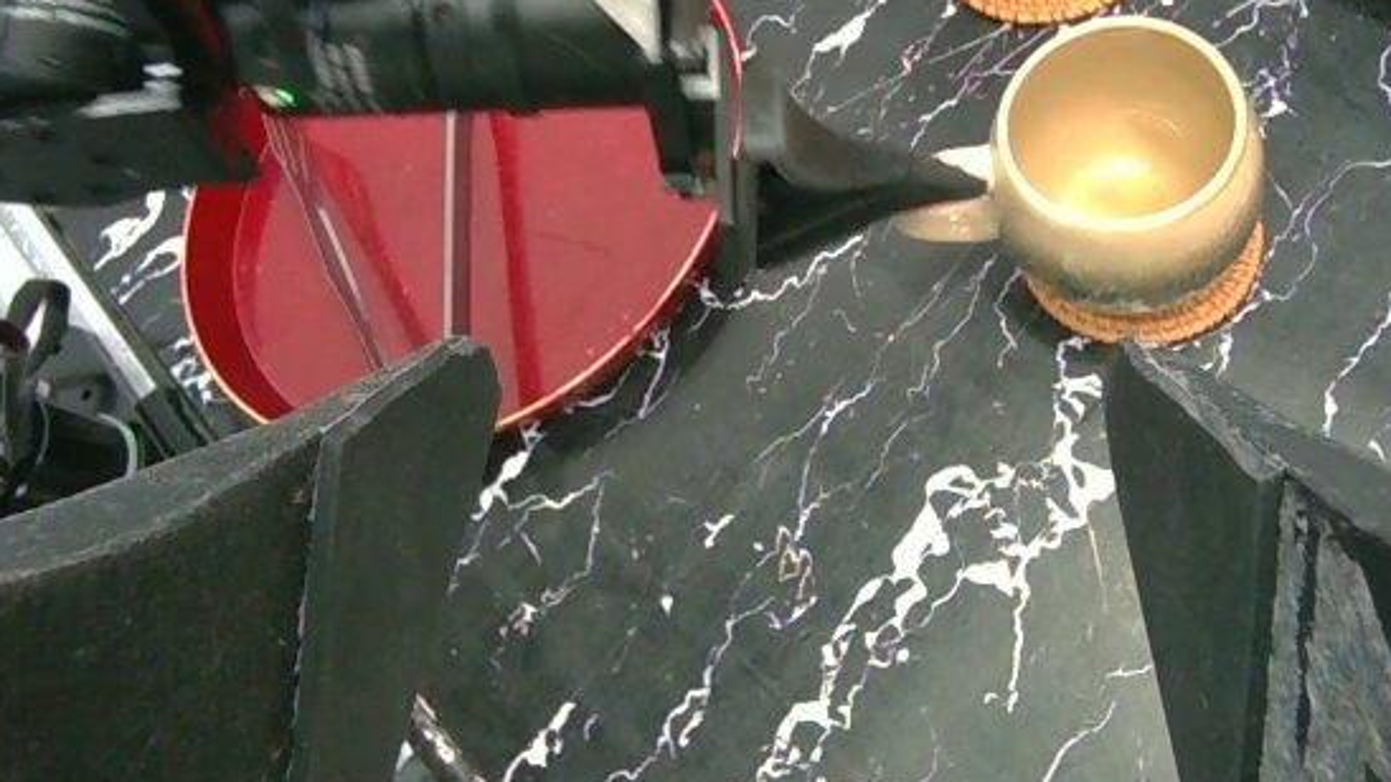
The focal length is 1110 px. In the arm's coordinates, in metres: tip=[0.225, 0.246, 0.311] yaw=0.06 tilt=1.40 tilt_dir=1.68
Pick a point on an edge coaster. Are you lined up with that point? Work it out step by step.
Edge coaster: at (1008, 3)
Going straight down, the gripper lands at: (1029, 668)
Error right in the picture ≈ 0.020 m
Error up in the picture ≈ 0.296 m
Picture right, in the arm's axes = (cos(yaw), sin(yaw)) = (cos(0.06), sin(0.06)) = (0.998, 0.060)
Picture up, in the arm's axes = (-sin(yaw), cos(yaw)) = (-0.060, 0.998)
Move = error right × picture right + error up × picture up = 0.020 × (0.998, 0.060) + 0.296 × (-0.060, 0.998) = (0.002, 0.297) m
Goal = tip + move = (0.225, 0.246) + (0.002, 0.297) = (0.227, 0.543) m
Distance to move = √(0.002² + 0.297²) = 0.297 m
Lined up (within 0.02 m)? 0.297 ≥ 0.02, so no
